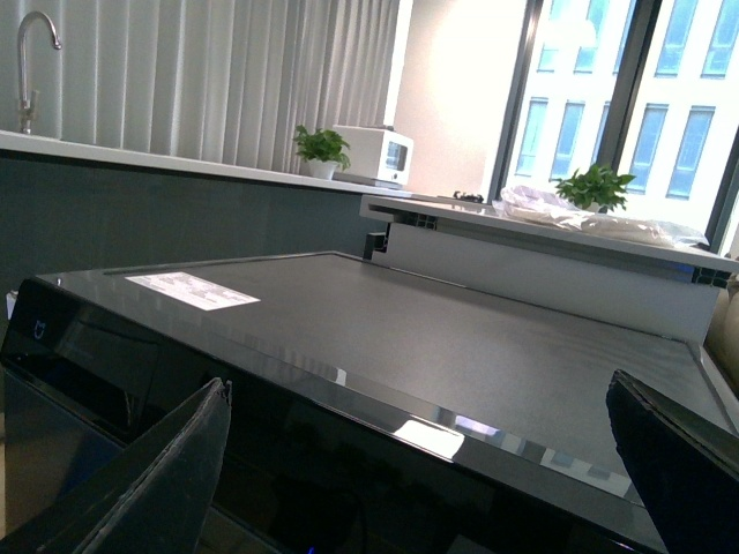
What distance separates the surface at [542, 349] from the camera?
0.499 m

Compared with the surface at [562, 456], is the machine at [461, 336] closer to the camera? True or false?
false

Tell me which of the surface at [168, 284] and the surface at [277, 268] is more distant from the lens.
the surface at [277, 268]

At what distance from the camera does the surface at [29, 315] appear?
0.410 m

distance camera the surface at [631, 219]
0.717 m

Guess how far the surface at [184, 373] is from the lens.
0.331 m

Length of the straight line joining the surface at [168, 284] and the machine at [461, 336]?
0.314 m

